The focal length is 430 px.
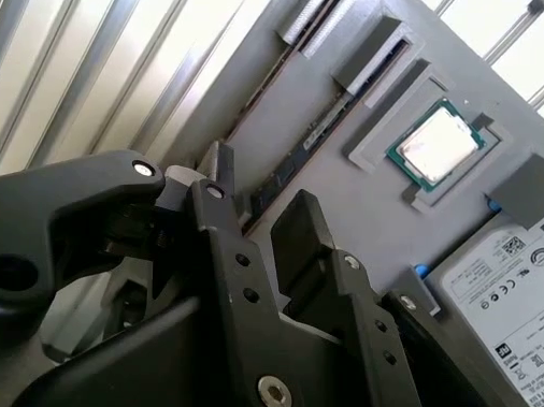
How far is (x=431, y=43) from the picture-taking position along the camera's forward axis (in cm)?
20.3

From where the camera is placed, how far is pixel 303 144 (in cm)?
21.2

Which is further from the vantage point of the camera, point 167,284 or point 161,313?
point 167,284

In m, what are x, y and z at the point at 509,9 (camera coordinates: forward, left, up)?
(0.207, -0.112, 0.092)

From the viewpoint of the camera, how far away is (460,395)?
0.09 metres

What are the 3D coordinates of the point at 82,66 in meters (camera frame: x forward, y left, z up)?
(0.195, 0.090, 0.066)

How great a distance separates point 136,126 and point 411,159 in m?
0.14

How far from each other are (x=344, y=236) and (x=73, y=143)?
0.16 metres

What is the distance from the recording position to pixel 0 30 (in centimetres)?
18.5

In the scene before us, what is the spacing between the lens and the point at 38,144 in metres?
0.21

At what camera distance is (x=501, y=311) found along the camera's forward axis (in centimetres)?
21.8

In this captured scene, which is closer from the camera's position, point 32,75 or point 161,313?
point 161,313

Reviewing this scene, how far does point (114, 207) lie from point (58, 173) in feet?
0.05

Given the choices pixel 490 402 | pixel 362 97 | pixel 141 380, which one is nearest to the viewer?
pixel 141 380

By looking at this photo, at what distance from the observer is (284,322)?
0.09 metres

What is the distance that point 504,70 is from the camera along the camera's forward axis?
0.724 ft

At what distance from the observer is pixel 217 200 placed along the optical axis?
11.2 cm

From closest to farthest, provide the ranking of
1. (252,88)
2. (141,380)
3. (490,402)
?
(141,380)
(490,402)
(252,88)

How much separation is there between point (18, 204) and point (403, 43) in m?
0.16

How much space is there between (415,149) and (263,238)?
9.4 cm

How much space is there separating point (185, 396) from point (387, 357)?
46mm

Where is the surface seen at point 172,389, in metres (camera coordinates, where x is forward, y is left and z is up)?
(0.062, 0.015, -0.028)

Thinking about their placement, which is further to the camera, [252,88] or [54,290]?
[252,88]
